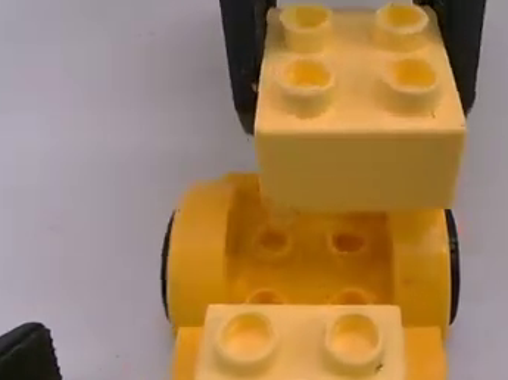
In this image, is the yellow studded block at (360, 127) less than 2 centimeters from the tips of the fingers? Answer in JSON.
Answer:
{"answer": false}
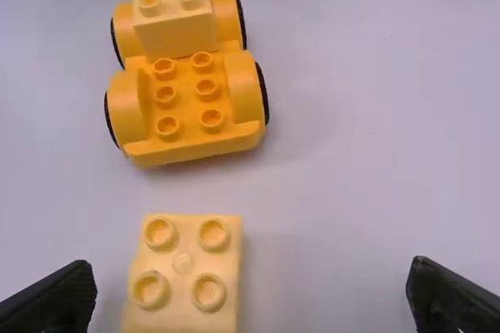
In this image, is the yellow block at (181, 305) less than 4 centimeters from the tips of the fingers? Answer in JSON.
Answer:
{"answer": true}
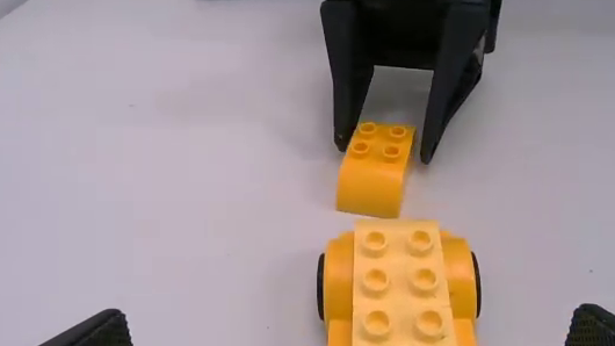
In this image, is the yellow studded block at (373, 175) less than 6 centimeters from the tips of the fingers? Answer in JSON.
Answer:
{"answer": false}
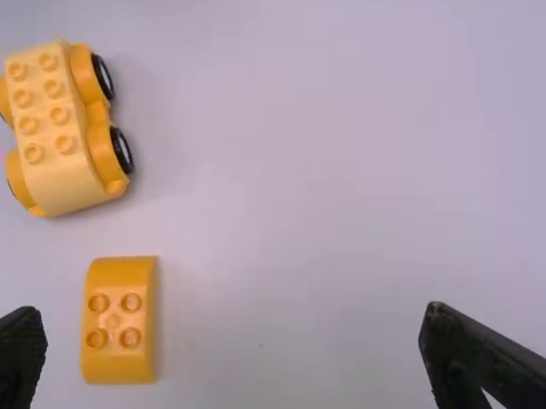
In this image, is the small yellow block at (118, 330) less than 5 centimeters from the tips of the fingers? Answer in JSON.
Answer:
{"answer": false}
